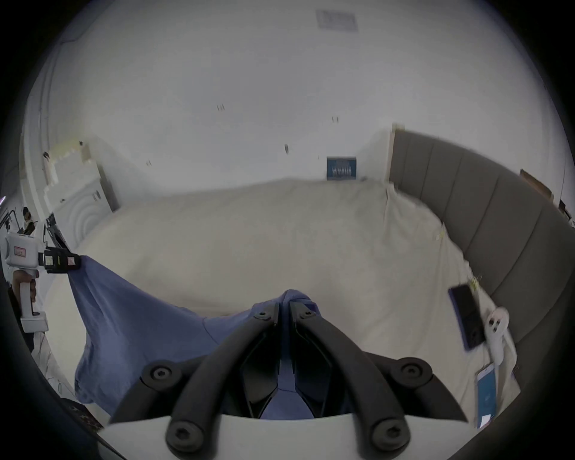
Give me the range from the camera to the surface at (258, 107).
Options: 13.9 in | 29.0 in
29.0 in
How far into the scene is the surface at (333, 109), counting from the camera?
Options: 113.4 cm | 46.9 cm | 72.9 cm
72.9 cm
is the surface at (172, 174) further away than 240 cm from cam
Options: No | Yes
No
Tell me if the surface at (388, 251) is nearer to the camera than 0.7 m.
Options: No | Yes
Yes
